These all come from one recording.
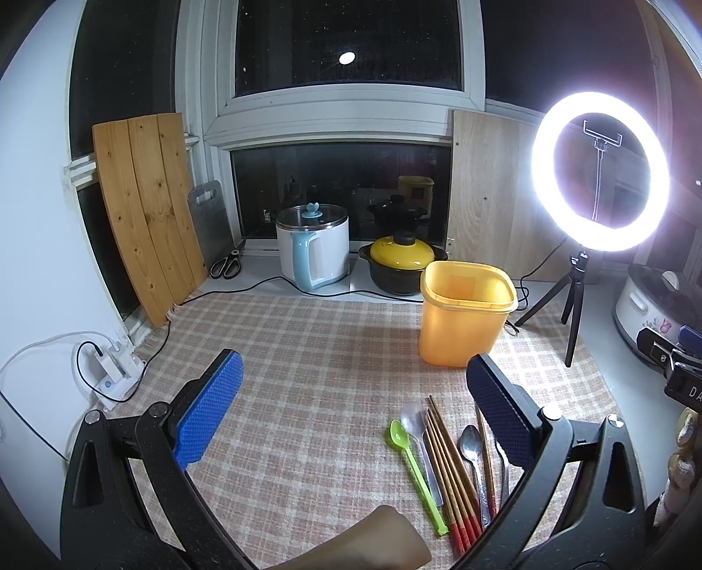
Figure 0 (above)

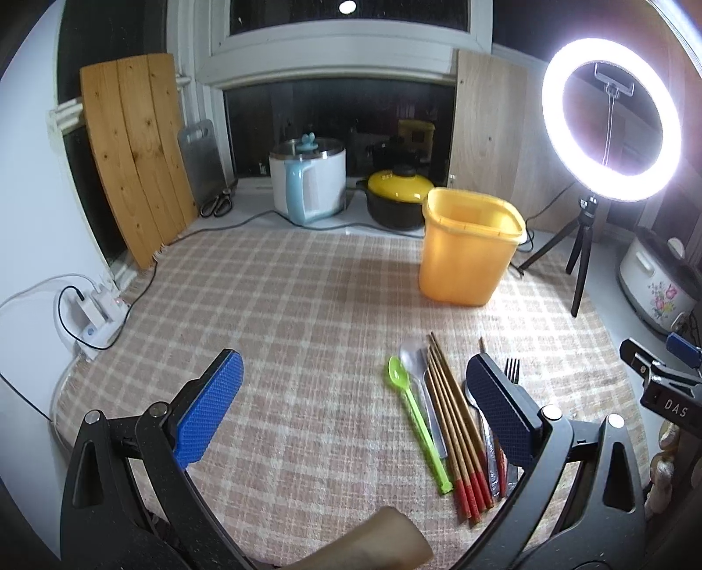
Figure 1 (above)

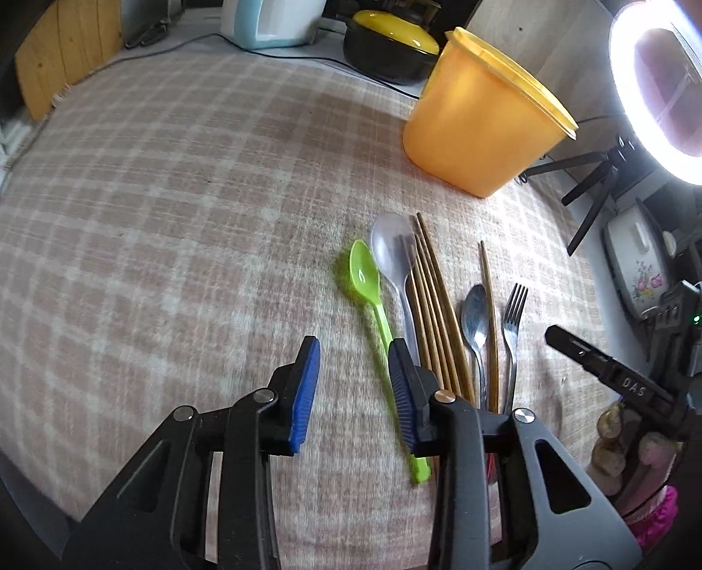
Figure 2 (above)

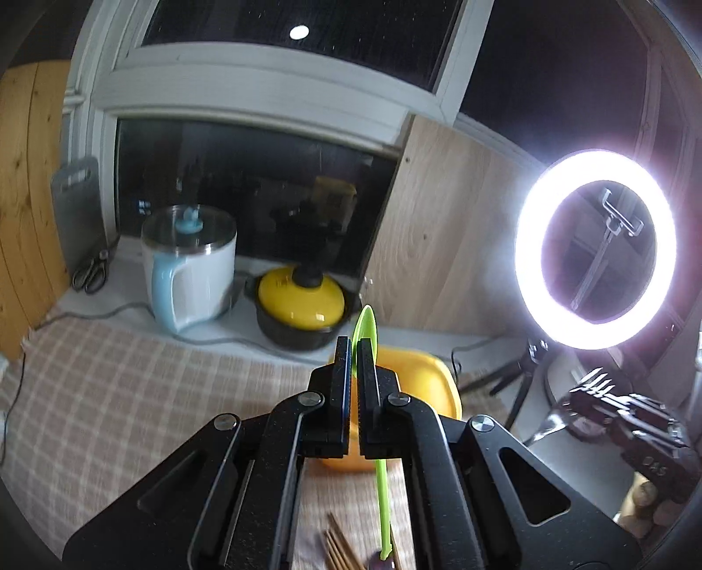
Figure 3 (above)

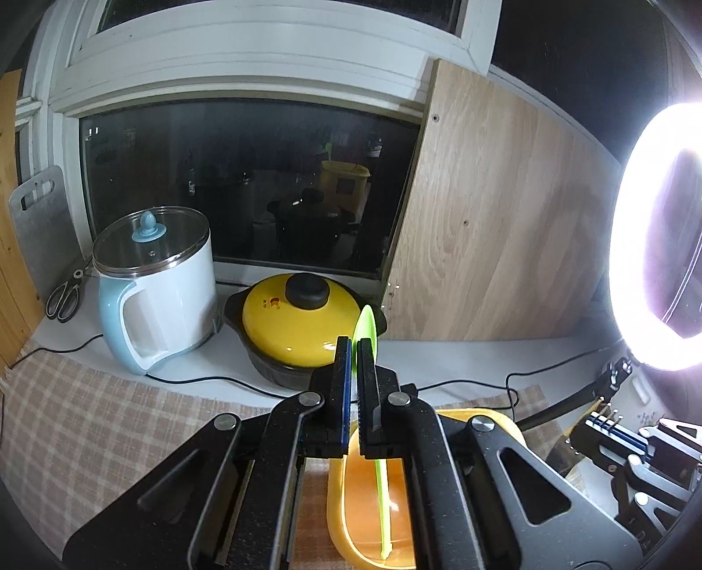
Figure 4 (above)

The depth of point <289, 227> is 43cm.
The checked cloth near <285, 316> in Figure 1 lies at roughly 37cm from the camera.
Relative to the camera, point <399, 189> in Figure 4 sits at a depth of 41cm.
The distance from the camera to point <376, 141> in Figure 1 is 64cm.
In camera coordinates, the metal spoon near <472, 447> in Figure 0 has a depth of 28cm.
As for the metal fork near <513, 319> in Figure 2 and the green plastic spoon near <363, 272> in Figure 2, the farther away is the metal fork.
